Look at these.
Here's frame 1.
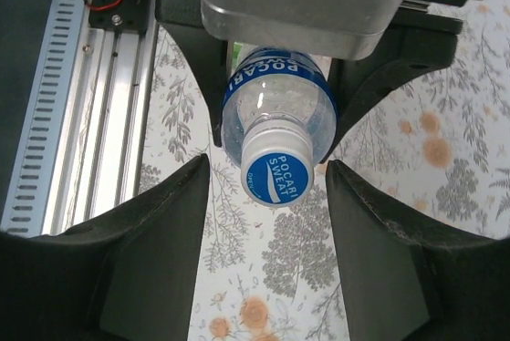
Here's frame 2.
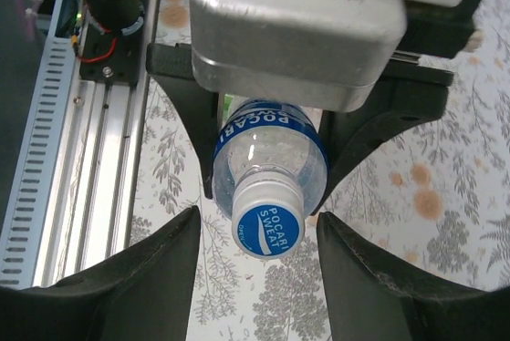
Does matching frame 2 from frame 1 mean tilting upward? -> Yes.
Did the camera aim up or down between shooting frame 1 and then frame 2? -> Up.
